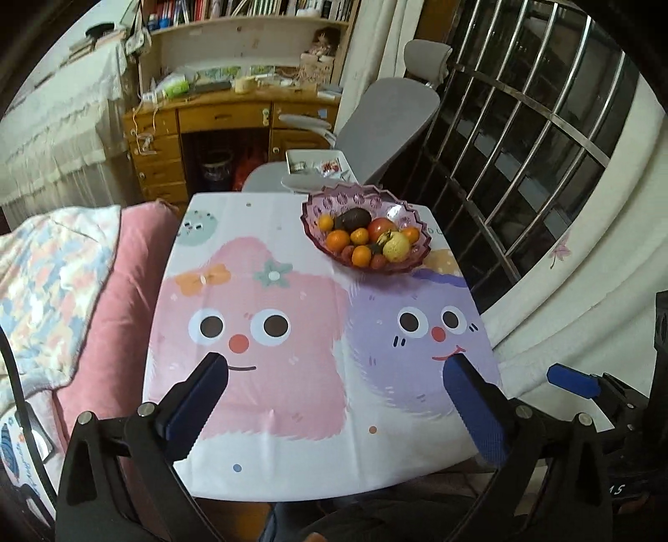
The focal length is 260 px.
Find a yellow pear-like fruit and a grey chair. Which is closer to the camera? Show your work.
Yellow pear-like fruit: pixel (397, 247), depth ≈ 46.0 cm
Grey chair: pixel (384, 121), depth ≈ 72.5 cm
Depths: 46.0 < 72.5
Closer: yellow pear-like fruit
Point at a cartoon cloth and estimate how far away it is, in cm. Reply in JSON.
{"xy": [266, 300], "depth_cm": 44.7}
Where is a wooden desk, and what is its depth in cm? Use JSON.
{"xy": [217, 121], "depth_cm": 100.5}
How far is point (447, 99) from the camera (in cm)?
68.4
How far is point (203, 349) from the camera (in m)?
0.37
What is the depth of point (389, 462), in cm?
31.9
